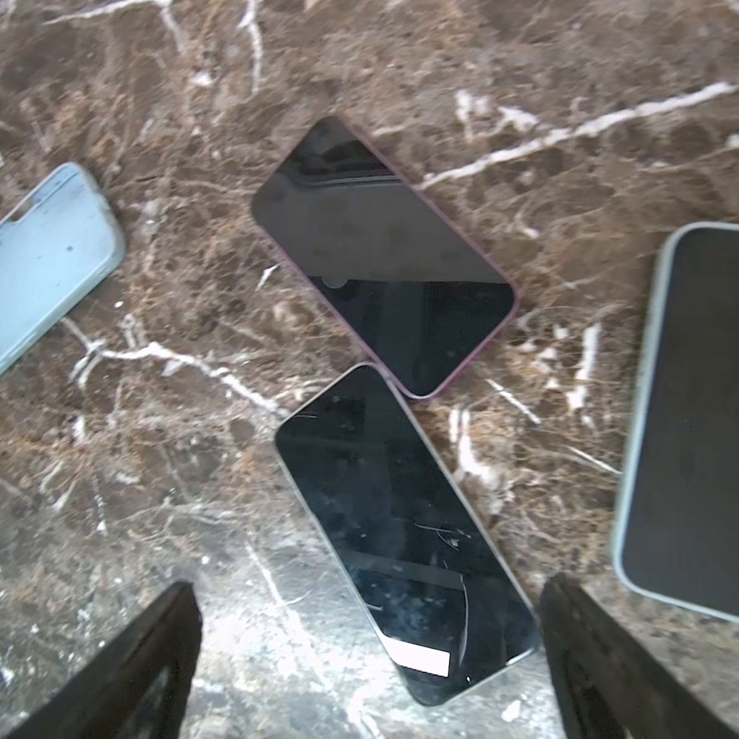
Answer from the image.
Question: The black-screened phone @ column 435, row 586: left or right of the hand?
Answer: right

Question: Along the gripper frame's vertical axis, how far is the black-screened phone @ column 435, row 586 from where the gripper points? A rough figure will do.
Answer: 9 cm down

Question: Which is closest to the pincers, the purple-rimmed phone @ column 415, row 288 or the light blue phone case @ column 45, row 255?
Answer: the purple-rimmed phone

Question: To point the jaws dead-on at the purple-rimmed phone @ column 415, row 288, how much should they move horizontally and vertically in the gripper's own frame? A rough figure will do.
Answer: 2 cm right, 3 cm up

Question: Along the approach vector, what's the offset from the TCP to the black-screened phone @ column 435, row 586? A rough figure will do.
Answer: 7 cm

